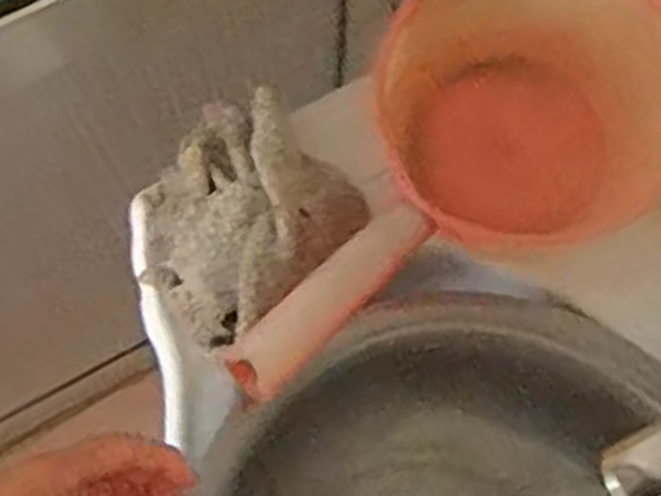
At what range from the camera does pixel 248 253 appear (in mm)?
525

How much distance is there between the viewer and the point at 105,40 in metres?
0.53

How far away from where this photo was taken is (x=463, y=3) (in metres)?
0.59

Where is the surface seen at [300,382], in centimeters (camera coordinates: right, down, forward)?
(-1.7, 7.4, 51.7)

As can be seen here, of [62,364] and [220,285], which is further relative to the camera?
[62,364]

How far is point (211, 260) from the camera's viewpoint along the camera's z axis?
1.769ft

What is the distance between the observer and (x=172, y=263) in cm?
55.8

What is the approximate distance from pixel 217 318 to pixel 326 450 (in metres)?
0.11

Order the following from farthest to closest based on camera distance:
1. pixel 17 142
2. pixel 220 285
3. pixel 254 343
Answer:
pixel 17 142, pixel 220 285, pixel 254 343

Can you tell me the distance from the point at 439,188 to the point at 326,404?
6.55 inches

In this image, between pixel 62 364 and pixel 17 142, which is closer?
pixel 17 142

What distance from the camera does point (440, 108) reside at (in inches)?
24.49

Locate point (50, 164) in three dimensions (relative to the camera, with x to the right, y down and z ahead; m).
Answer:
(-0.198, -0.059, 0.661)

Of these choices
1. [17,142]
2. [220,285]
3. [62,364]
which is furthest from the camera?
[62,364]

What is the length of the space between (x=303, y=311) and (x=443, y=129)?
203 millimetres

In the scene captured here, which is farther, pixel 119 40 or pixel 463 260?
pixel 463 260

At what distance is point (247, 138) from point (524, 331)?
0.20 meters

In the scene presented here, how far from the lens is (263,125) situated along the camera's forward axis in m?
0.56

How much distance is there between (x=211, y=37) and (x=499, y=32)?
0.18 meters

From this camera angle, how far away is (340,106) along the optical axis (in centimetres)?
62.1

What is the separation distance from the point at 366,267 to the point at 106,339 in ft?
1.83

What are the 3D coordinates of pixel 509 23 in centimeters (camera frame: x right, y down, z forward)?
(11.2, -14.1, 59.0)

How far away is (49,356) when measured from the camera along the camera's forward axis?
37.54 inches
